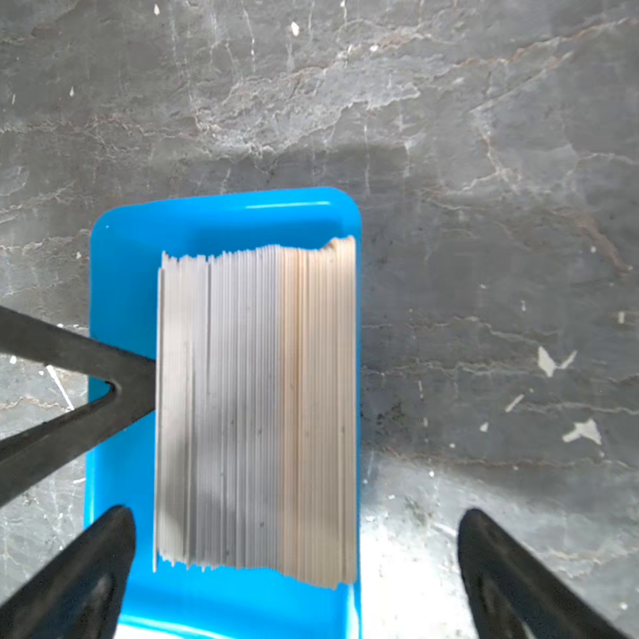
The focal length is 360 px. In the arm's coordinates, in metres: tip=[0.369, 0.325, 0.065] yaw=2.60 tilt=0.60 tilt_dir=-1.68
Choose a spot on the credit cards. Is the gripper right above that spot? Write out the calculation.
Credit cards: at (255, 409)
Where the gripper would land: (294, 522)
Error right in the image ≈ -0.011 m
Error up in the image ≈ 0.027 m
Image right, in the arm's axes = (cos(yaw), sin(yaw)) = (cos(2.60), sin(2.60)) = (-0.857, 0.516)
Image up, in the arm's axes = (-sin(yaw), cos(yaw)) = (-0.516, -0.857)
Move = error right * image right + error up * image up = -0.011 * (-0.857, 0.516) + 0.027 * (-0.516, -0.857) = (-0.005, -0.029) m
New position = tip + move = (0.369, 0.325) + (-0.005, -0.029) = (0.364, 0.296) m
Distance to move = sqrt((-0.005)^2 + (-0.029)^2) = 0.029 m
Lined up (within 0.02 m)? 0.029 >= 0.02, so no
